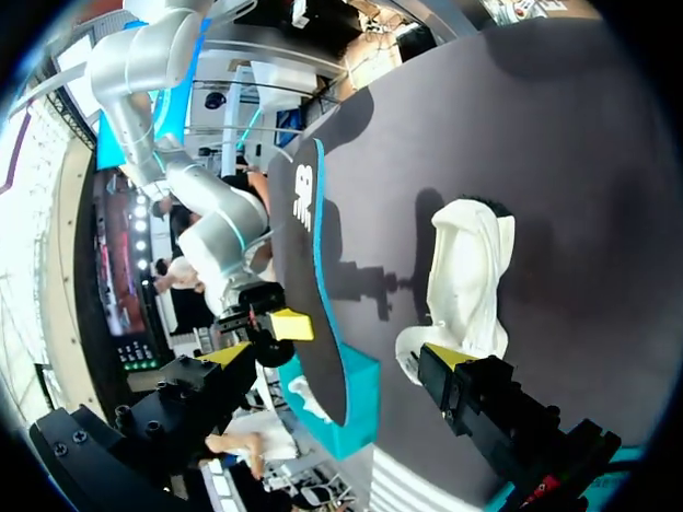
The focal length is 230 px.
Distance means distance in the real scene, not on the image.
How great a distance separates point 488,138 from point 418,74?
0.618ft

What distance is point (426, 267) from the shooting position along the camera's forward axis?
376 mm

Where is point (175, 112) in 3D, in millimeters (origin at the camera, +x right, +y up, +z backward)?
(-994, 874, -920)

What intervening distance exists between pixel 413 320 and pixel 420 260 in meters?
0.114

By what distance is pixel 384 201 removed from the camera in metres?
0.436

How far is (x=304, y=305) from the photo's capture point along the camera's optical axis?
188 mm

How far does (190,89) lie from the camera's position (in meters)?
0.906

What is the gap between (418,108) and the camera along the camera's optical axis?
0.333 m

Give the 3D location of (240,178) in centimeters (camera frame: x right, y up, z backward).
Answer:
(-61.7, 47.4, -126.7)

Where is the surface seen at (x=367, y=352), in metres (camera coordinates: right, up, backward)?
(0.063, -0.237, -0.531)

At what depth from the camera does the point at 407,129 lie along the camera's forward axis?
1.188 ft

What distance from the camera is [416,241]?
1.271 feet

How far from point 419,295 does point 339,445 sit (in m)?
0.435

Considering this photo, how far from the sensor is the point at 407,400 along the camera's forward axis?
0.426 m

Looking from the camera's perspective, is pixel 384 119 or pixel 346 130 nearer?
pixel 384 119

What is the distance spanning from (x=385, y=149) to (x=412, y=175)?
87 millimetres

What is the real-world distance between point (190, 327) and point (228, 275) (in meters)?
6.004

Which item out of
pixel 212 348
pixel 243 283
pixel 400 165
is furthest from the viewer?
pixel 212 348

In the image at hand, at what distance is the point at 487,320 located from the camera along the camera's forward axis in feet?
0.701

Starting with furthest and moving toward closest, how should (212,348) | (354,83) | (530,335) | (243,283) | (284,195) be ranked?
1. (212,348)
2. (354,83)
3. (284,195)
4. (243,283)
5. (530,335)

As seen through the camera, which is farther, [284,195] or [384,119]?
[284,195]

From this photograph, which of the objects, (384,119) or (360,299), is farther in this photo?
(360,299)

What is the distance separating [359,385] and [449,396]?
46.9cm
